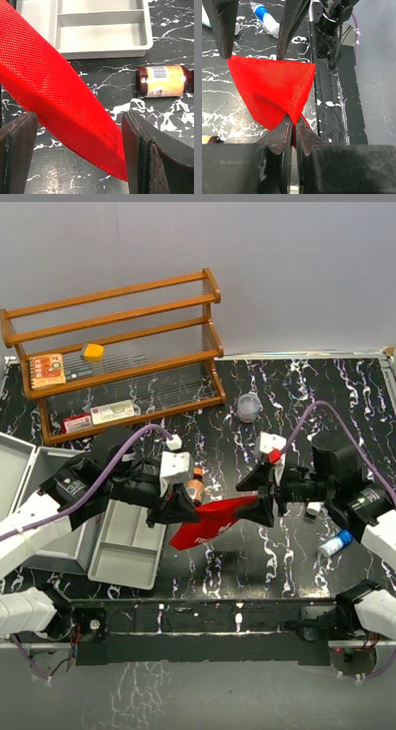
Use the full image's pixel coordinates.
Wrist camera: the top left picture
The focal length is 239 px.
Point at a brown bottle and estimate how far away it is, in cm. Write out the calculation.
Pixel: (170, 80)
Endpoints: (172, 65), (174, 96)
Size in pixels = sqrt((174 - 172)^2 + (96 - 65)^2) = 31 px
Real size: about 4.3 cm
Depth = focal length * real size / size in pixels = 239 * 4.3 / 31 = 33.2 cm
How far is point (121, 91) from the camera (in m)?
0.363
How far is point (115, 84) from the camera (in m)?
0.369
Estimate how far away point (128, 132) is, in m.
0.126
